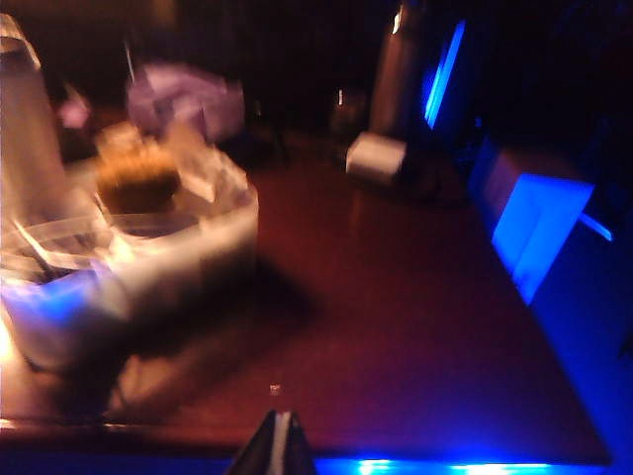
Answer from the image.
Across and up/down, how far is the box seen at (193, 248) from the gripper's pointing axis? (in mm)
left 106 mm; down 114 mm
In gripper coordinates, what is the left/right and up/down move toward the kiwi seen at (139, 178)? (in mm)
left 153 mm; down 63 mm
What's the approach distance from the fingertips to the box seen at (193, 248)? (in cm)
26.6 cm
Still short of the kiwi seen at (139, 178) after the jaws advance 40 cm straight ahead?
nope
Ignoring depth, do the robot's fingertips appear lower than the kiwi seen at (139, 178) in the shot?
yep
